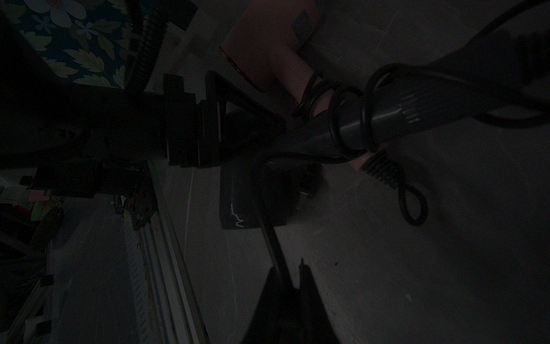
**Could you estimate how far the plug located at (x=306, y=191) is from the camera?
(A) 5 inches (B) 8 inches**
B

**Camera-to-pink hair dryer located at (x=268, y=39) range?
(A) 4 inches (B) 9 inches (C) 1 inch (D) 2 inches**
B

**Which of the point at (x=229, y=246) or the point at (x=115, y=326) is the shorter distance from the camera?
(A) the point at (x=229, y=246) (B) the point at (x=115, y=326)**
A

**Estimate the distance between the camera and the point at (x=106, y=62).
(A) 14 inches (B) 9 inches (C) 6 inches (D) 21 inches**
D

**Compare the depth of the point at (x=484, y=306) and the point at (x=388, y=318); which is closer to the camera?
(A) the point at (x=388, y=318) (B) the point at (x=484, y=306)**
B

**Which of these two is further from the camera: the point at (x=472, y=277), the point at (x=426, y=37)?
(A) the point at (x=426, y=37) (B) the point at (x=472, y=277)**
A

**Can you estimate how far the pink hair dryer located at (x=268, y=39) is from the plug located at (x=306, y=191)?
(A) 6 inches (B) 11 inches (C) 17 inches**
A

